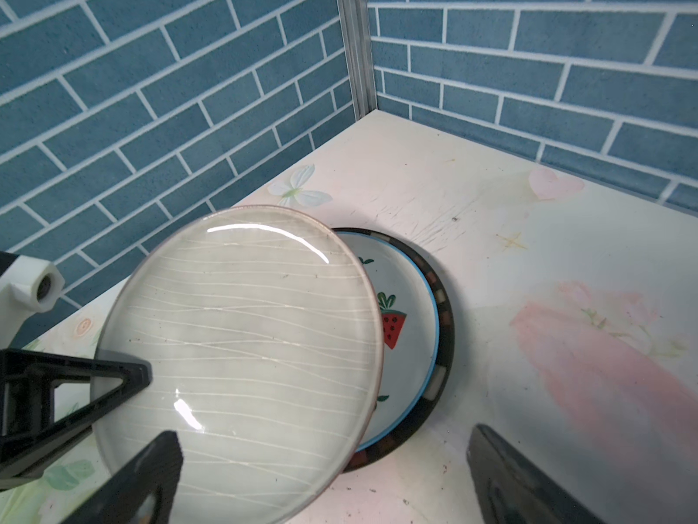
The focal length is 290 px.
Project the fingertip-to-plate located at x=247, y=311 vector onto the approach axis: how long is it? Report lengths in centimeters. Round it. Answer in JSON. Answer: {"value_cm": 12}
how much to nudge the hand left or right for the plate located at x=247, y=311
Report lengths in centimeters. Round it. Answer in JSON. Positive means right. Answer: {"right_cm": -5}
